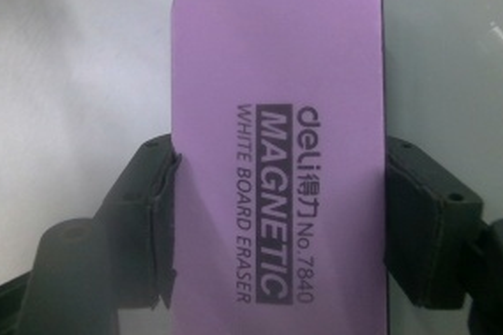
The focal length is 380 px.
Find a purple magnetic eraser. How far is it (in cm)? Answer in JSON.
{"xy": [279, 290], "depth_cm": 8.7}
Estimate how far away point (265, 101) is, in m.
0.09
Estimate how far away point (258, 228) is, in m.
0.09
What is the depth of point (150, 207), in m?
0.07
